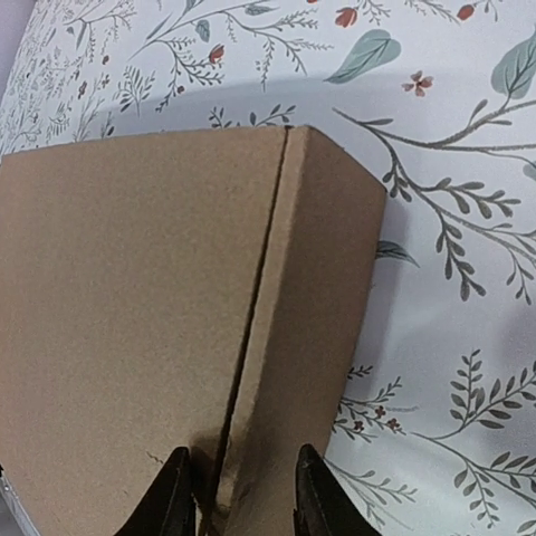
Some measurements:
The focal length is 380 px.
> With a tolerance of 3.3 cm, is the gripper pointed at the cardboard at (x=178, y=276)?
No.
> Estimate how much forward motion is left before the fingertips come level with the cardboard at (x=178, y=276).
2.8 cm.
